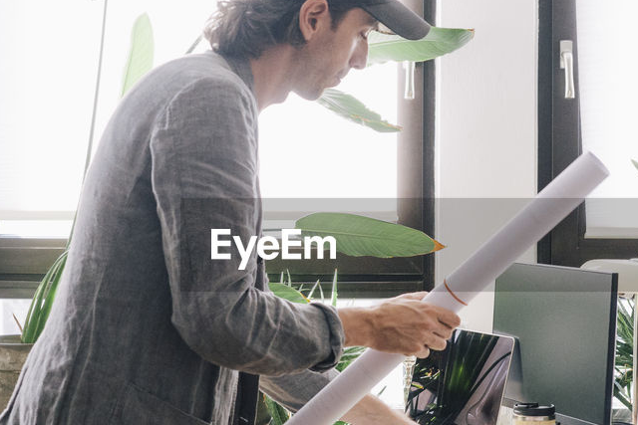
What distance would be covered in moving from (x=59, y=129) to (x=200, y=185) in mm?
1960

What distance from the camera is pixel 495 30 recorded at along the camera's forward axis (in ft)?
9.48

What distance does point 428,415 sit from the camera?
2.25 metres

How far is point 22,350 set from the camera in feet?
8.44

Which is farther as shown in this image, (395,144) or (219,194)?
(395,144)

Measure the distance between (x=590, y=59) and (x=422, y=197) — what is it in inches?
25.4

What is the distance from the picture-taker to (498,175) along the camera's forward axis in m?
2.89

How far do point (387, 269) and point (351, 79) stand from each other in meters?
0.58

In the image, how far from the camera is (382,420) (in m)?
1.69

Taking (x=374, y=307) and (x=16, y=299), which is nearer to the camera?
(x=374, y=307)

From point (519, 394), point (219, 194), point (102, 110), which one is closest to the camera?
point (219, 194)

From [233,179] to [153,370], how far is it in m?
0.26

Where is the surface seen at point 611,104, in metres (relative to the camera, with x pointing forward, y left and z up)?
(2.99, -0.87, 0.32)

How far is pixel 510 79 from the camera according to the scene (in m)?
2.89

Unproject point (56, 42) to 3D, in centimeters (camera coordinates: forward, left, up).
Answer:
(305, 77, 50)

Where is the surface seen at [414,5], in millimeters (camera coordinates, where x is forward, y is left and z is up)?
(3020, -283, 612)

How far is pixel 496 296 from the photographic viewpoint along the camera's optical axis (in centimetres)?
229

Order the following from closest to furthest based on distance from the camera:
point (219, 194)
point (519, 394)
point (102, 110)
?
point (219, 194) < point (519, 394) < point (102, 110)

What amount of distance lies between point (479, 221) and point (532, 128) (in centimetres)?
30

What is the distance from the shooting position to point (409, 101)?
304 cm

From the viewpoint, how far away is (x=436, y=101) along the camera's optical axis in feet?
9.79

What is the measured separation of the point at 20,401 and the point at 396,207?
6.02 ft

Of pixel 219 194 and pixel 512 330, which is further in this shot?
pixel 512 330
